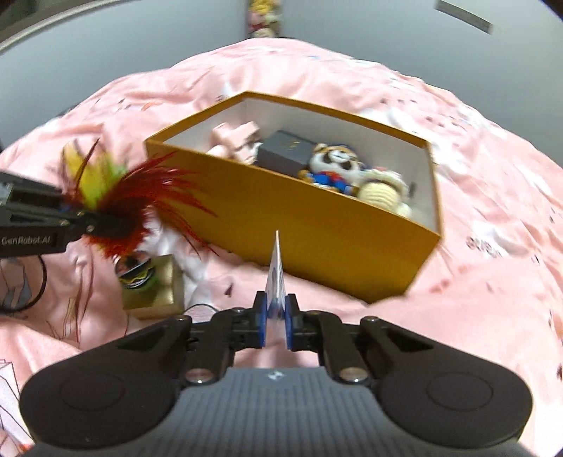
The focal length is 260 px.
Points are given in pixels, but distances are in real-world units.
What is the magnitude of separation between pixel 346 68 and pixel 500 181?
1.879ft

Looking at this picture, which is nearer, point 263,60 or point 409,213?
point 409,213

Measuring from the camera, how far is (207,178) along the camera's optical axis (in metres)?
0.232

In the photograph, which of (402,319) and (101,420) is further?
(402,319)

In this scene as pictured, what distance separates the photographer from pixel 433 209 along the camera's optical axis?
20.5 cm

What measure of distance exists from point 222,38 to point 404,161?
6.395 ft

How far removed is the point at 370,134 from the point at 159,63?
61.34 inches

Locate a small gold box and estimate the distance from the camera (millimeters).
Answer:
[158, 292], 231 millimeters

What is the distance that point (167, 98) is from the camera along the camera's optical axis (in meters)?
0.489

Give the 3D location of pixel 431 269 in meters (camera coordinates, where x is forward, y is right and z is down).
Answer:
(0.293, 0.197, 0.042)

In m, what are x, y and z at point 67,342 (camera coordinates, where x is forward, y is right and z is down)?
(0.196, -0.221, 0.112)

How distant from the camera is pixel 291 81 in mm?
500

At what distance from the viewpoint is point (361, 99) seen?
0.481 metres

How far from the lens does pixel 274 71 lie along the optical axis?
507 mm

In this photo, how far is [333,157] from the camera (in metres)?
0.326

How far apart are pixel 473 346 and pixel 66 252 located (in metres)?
0.397

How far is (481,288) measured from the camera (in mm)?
222

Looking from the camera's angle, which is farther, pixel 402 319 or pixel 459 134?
pixel 459 134

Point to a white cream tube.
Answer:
[276,278]
